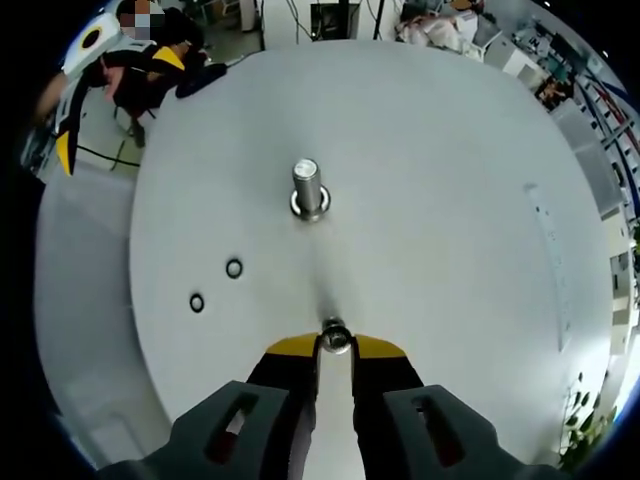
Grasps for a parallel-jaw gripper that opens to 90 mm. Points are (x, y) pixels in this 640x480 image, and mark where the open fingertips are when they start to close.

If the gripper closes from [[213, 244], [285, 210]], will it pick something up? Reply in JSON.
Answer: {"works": false, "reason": "misses"}

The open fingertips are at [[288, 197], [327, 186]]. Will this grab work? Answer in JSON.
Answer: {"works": true}

